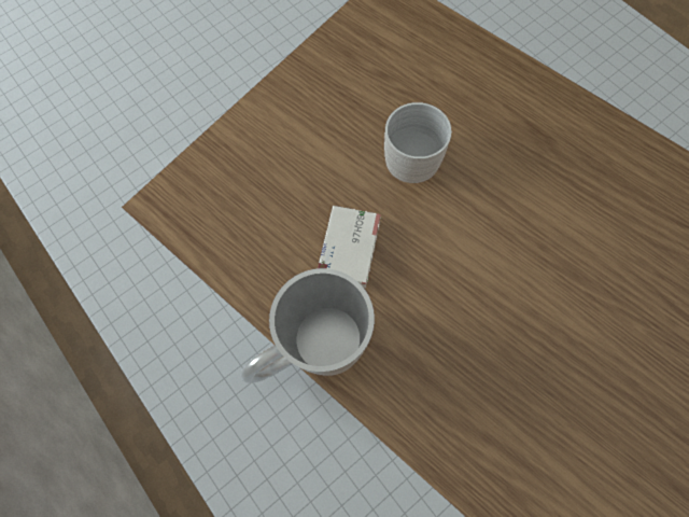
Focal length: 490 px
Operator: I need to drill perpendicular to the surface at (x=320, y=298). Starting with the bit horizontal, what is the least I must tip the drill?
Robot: 5°.
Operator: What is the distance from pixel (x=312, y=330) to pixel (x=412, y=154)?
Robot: 0.193 metres.
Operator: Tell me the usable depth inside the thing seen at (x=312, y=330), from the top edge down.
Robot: 0.078 metres.
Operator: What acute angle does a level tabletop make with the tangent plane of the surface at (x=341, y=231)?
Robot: 0°.
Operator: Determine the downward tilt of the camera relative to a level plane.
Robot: 70°.
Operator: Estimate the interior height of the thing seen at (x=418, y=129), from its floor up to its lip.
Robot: 0.040 metres.
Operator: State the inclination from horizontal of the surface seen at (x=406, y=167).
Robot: 88°.
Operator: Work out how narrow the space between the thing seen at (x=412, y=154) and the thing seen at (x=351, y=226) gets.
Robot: 0.045 metres.
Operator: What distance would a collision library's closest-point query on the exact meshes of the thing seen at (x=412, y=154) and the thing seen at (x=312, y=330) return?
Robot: 0.130 metres.
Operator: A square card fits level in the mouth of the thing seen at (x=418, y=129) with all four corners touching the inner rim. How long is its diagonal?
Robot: 0.055 metres.
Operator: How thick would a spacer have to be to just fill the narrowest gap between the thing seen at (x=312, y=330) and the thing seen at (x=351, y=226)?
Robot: 0.020 metres.
